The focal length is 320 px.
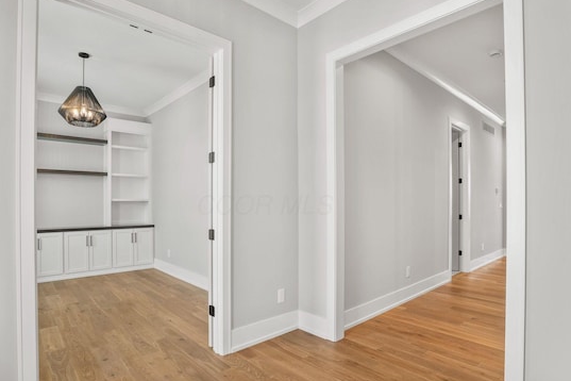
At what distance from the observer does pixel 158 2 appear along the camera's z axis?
2.13m

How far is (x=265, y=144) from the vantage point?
274 cm

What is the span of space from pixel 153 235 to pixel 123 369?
12.2 feet

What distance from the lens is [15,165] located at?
1.55m

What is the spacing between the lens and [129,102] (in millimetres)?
5493

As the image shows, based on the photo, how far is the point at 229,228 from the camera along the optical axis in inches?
96.4

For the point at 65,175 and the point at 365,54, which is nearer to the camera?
the point at 365,54

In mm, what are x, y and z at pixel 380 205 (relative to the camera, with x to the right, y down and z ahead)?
(989, 169, 3451)

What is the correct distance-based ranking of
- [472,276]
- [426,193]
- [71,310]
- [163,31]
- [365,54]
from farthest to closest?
[472,276] > [426,193] > [71,310] > [365,54] > [163,31]

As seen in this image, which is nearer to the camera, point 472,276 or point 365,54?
point 365,54

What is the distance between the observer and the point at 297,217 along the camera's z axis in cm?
298

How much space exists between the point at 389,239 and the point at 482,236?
344cm

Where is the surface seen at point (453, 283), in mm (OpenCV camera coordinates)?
(2362, 1326, 4644)

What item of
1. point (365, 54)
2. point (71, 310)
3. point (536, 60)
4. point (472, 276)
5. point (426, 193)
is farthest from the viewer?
point (472, 276)

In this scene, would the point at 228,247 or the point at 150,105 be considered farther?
the point at 150,105

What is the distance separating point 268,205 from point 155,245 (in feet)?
12.0

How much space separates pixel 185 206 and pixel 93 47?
2.32 meters

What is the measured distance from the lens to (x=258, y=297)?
2638 millimetres

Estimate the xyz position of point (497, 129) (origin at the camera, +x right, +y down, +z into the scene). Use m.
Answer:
(4.32, -1.24, 6.94)

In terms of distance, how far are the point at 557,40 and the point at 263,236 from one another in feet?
7.08

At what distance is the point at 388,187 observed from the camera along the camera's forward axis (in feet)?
11.7

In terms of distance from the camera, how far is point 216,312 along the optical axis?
7.90ft

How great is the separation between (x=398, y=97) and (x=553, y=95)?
7.03 ft
